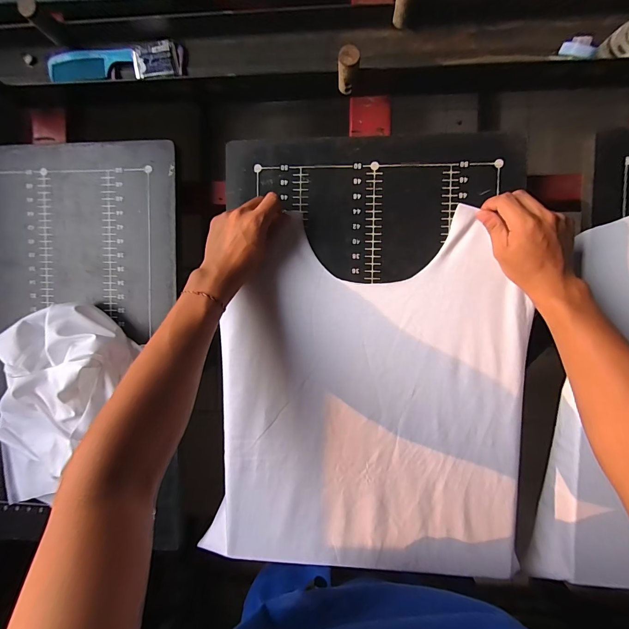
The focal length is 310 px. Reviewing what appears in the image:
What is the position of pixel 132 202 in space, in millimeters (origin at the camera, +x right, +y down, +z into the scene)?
(-262, -162, 449)

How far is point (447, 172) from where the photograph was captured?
0.41 m

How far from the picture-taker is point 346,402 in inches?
17.14

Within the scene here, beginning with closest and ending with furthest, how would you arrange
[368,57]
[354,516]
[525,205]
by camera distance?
[525,205] < [368,57] < [354,516]

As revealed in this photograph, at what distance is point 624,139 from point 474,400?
377 millimetres

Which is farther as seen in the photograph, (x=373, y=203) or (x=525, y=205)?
(x=373, y=203)

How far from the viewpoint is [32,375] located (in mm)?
415

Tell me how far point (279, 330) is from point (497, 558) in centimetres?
43.3

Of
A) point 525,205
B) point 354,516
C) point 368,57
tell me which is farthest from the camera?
point 354,516

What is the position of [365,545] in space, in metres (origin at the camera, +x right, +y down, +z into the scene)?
(0.071, 0.326, 0.441)

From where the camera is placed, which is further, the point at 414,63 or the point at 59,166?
the point at 59,166

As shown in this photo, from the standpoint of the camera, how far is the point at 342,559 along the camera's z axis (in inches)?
17.61

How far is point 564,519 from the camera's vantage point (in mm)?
439

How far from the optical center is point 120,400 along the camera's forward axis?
284 mm

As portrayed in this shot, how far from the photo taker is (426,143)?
41.7 cm

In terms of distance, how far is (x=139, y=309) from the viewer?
0.45m

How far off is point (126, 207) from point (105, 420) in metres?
0.32

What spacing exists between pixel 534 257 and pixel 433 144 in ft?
0.64

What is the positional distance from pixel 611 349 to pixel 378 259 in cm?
26.2

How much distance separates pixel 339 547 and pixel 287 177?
20.69 inches

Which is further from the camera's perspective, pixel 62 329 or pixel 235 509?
pixel 235 509

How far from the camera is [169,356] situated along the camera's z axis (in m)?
0.31

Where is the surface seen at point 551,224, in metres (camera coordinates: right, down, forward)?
(0.261, -0.100, 0.345)
